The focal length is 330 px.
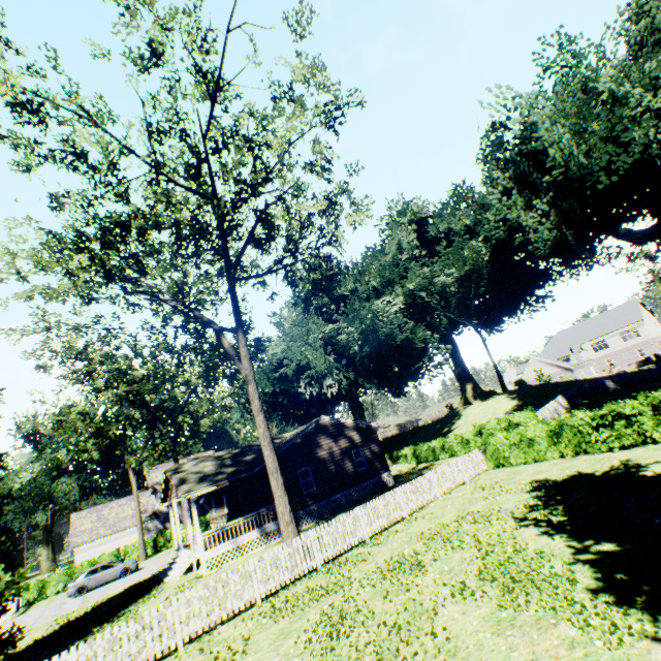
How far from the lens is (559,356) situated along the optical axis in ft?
205

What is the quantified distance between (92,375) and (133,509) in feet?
81.5

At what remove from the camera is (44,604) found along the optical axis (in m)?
28.1

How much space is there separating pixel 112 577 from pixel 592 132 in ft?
150

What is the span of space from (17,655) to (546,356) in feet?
249

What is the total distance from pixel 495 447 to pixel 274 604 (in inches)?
565

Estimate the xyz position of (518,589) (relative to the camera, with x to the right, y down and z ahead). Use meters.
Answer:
(4.07, 5.58, 7.13)

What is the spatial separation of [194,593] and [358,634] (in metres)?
6.14

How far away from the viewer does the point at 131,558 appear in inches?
1398

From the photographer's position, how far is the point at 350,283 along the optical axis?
37.4 m

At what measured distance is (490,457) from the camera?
64.0 feet

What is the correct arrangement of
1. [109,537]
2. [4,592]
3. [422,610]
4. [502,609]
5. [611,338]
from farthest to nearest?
[611,338] > [109,537] > [4,592] > [422,610] > [502,609]

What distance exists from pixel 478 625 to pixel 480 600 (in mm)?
885

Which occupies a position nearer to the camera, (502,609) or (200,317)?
(502,609)

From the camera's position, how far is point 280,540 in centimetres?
2073

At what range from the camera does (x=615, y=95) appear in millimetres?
16656

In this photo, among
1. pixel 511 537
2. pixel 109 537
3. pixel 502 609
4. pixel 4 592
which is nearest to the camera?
pixel 502 609

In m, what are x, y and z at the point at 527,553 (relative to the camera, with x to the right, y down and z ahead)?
(5.10, 5.77, 8.56)

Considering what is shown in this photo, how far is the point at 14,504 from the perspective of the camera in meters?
70.1

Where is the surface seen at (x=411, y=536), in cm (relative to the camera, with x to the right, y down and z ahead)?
(314, 798, 1280)

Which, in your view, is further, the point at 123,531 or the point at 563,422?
the point at 123,531

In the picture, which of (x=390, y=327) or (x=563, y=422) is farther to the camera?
(x=390, y=327)

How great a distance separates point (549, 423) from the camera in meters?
16.8
